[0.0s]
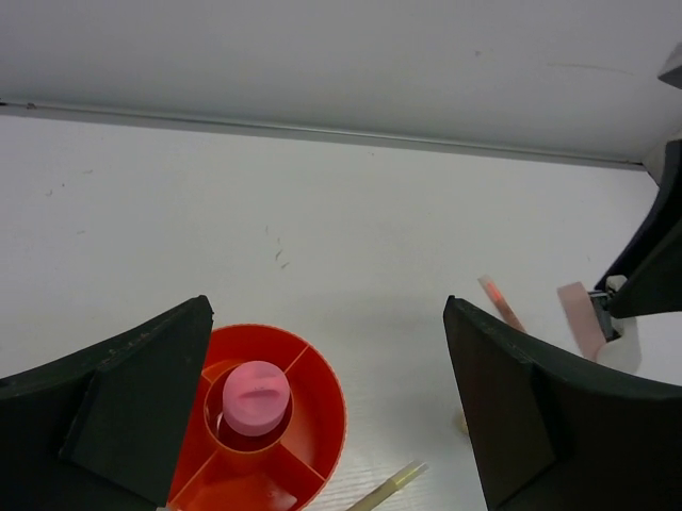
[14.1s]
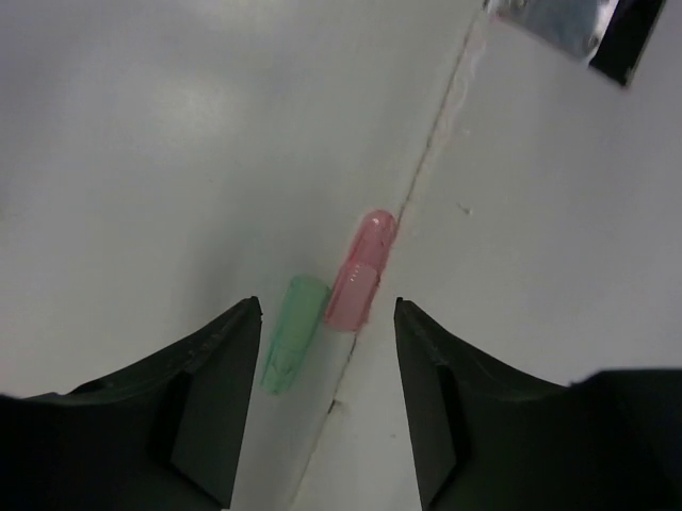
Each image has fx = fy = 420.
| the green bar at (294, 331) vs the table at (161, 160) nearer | the table |
